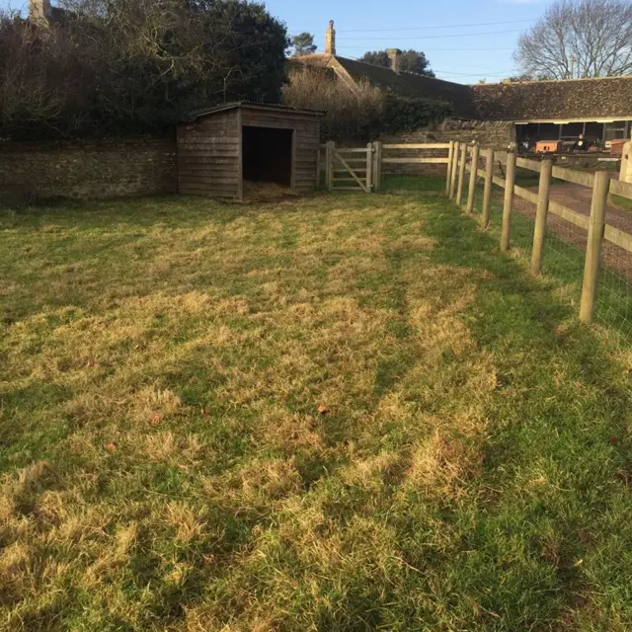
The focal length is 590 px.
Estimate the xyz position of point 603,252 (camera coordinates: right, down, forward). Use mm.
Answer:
(3897, -862, 7953)

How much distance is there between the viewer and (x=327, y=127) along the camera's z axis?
943 inches

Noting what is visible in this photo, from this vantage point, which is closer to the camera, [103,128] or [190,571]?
[190,571]

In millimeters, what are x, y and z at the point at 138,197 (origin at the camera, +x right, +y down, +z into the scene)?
(-4785, -3212, 15859)

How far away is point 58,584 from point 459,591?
1.50 metres

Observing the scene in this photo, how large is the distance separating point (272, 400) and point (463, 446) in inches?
50.1

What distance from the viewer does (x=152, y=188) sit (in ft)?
54.0

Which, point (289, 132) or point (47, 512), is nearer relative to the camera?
point (47, 512)

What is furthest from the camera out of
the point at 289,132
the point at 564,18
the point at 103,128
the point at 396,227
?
the point at 564,18

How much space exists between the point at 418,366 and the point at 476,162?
27.9 feet

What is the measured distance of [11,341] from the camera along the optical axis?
196 inches

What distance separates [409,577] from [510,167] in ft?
22.0

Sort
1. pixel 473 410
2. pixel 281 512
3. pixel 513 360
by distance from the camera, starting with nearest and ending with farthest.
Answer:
1. pixel 281 512
2. pixel 473 410
3. pixel 513 360

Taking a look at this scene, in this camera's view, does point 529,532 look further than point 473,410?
No

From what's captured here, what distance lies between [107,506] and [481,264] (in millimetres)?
5811

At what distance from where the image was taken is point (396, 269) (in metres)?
7.35

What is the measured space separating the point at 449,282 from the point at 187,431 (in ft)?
13.1

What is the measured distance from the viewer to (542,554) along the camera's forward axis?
230 cm

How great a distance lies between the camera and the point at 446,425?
334 cm

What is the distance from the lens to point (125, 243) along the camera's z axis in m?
9.48

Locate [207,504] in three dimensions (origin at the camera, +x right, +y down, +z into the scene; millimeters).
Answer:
(-493, 857, 2678)

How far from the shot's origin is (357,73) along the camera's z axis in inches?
1200

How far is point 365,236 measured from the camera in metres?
9.82
